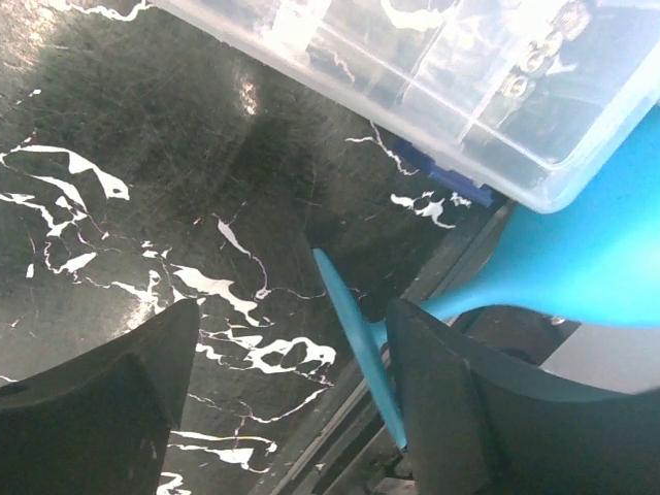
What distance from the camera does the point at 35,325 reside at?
16.2 cm

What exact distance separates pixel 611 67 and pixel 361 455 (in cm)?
23.4

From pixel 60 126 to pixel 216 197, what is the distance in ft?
0.175

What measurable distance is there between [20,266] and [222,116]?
0.292 feet

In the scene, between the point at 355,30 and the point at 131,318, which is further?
the point at 131,318

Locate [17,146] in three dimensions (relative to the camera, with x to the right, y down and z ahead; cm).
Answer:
(-9.6, -3.1, 12.9)

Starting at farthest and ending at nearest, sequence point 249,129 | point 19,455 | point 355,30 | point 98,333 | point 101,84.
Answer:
point 98,333
point 249,129
point 101,84
point 355,30
point 19,455

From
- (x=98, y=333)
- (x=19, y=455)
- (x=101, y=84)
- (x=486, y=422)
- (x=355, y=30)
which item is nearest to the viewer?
(x=19, y=455)

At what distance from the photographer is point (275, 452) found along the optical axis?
250 millimetres

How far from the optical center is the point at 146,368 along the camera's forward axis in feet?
0.342

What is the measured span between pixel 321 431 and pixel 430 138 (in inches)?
7.42

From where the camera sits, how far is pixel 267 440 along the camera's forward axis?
241mm

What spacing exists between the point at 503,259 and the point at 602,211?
0.111ft

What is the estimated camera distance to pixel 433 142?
12.3 cm

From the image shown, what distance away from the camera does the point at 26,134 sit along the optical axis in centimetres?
12.8

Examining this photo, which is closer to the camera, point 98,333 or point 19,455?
point 19,455

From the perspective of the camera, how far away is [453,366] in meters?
0.099

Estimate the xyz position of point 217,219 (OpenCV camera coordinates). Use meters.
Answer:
(-0.042, -0.010, 0.163)

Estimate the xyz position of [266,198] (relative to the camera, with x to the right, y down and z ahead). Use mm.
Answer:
(-24, -18, 165)

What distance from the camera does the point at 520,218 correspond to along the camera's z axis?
0.171 metres

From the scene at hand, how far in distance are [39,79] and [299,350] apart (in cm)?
14.8

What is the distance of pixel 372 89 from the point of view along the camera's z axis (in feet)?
0.372
